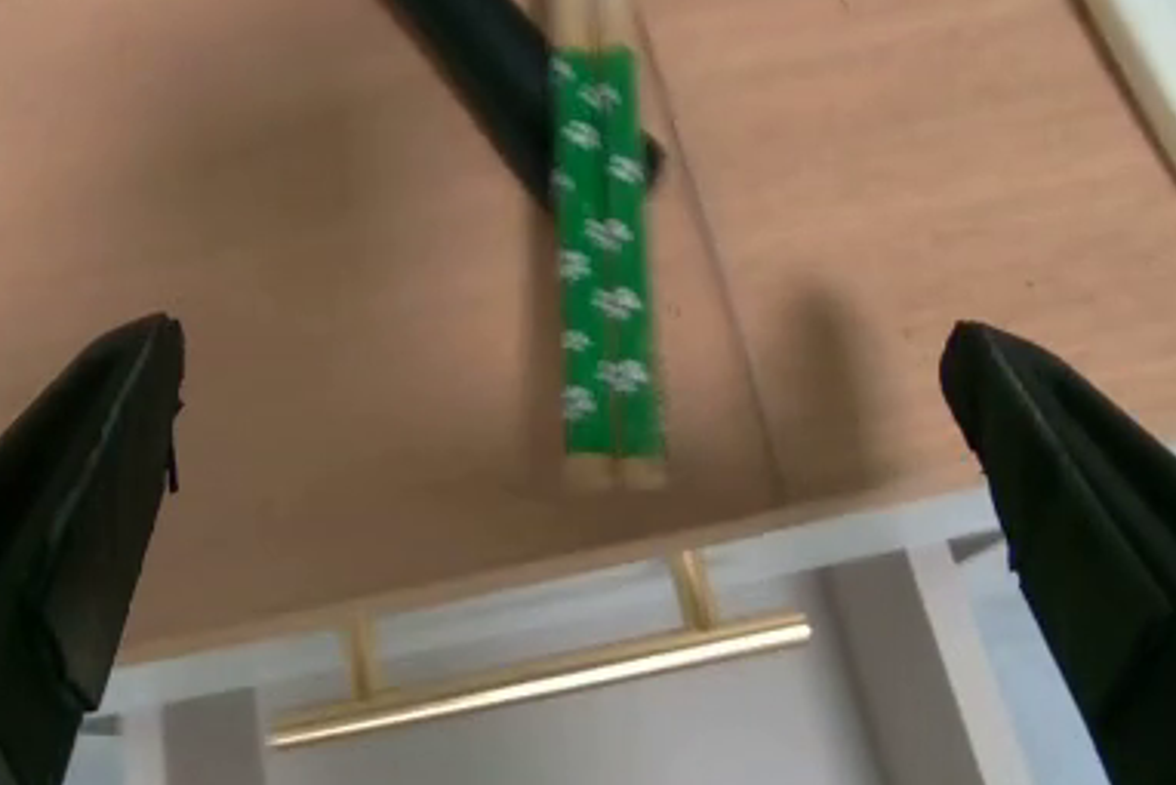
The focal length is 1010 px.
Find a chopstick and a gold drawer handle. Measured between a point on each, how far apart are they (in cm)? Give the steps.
Chopstick: at (611, 404), depth ≈ 16.3 cm
Gold drawer handle: at (386, 706), depth ≈ 28.3 cm
Gap in the image plane ≈ 10.1 cm
Depth gap = 28.3 − 16.3 = 12.0 cm
Straight-line distance = √(gap in the image plane² + depth gap²) = √(10.1² + 12.0²) = 15.7 cm
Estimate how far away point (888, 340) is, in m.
0.17
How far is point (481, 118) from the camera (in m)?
0.19
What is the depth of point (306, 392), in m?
0.17
